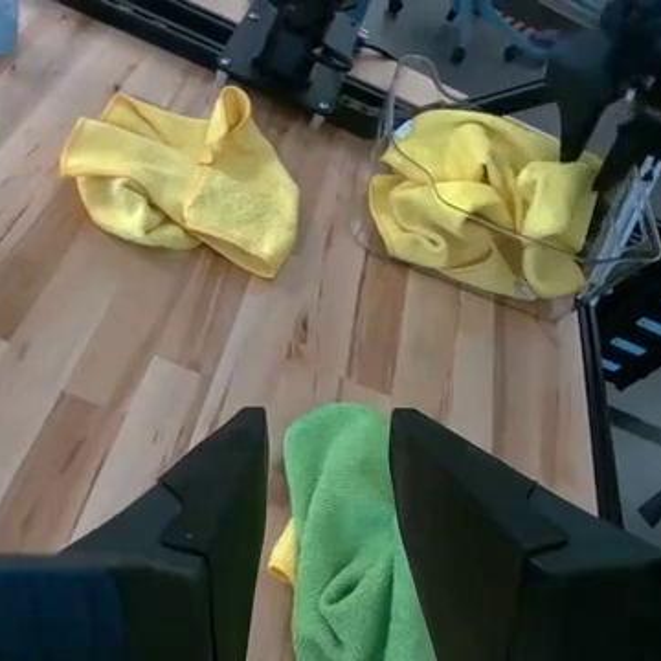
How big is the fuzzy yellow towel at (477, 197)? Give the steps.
Actual size ≈ 18.8 cm
Edge pixels: (390, 168), (585, 233)
Apparent size = √((585 − 390)² + (233 − 168)²) = 206 px
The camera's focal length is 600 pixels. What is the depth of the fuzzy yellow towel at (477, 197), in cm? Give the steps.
Depth = focal length × actual size ÷ apparent size = 600 × 18.8 ÷ 206 = 54.8 cm
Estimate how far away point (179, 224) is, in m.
0.468
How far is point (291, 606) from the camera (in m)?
0.350
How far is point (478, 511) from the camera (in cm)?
7.1
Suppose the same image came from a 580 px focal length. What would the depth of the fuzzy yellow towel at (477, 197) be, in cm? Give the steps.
Depth = focal length × actual size ÷ apparent size = 580 × 18.8 ÷ 206 = 52.9 cm
